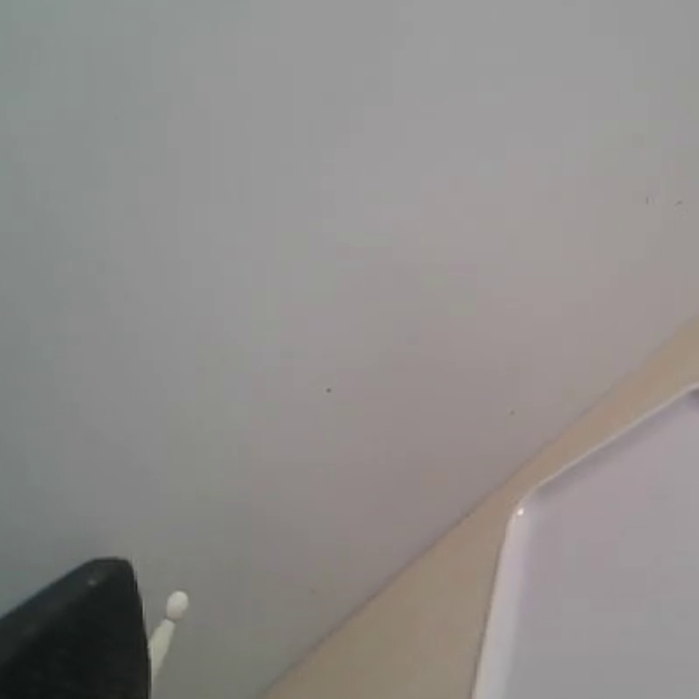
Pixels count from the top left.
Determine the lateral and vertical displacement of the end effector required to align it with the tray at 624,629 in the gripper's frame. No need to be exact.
In the gripper's own frame, pointing the fingers straight at the tray at 624,629 calls for a shift of 85 mm to the right and 230 mm down.

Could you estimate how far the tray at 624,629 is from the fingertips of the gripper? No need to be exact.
From the fingertips, the distance to the tray at 624,629 comes to 387 mm.

